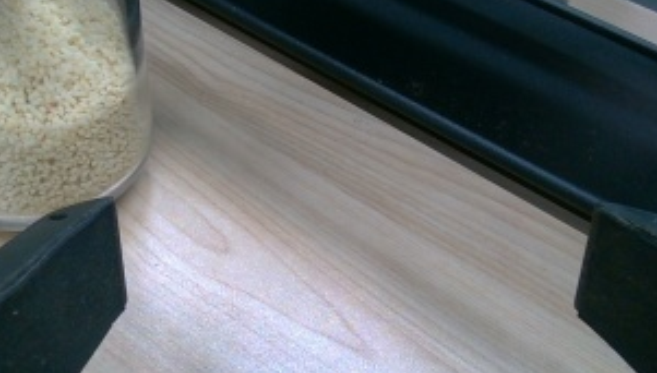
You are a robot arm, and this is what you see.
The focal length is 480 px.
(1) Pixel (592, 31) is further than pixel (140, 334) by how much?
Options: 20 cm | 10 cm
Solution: 20 cm
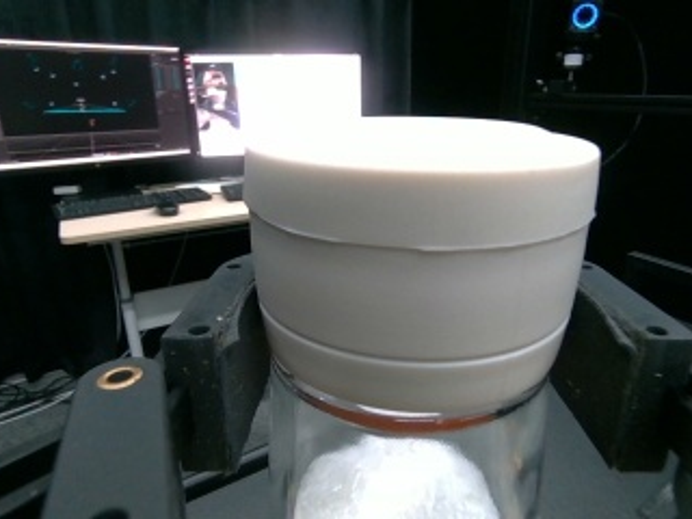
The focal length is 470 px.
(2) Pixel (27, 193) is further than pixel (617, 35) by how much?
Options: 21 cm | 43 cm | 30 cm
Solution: 43 cm
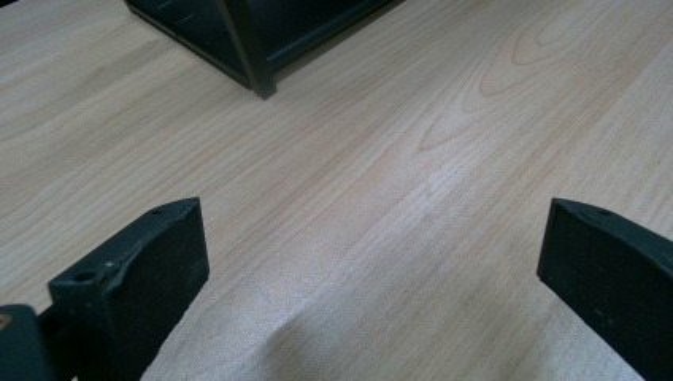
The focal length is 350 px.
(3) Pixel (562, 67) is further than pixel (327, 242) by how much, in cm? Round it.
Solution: 4 cm.
